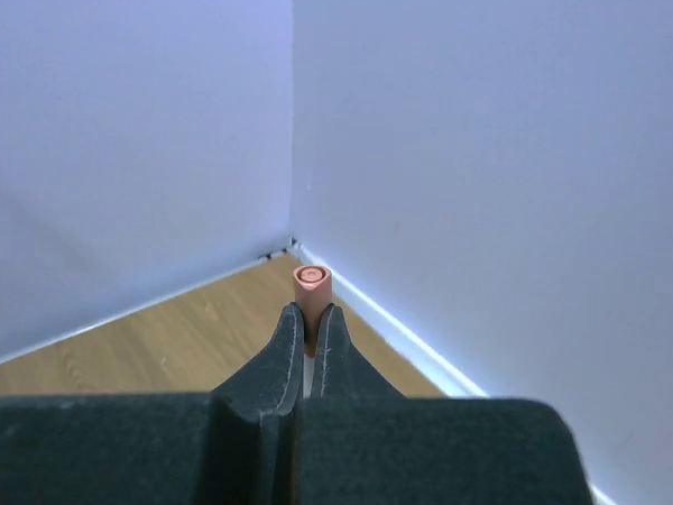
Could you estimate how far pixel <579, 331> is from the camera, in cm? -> Approx. 39.1cm
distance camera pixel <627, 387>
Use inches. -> Approx. 14.7in
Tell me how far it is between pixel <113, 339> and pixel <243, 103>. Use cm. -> Approx. 33.3cm
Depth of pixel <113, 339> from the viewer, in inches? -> Approx. 20.4in
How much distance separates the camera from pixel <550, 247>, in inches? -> Approx. 15.3in
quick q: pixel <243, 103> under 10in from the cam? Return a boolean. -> False
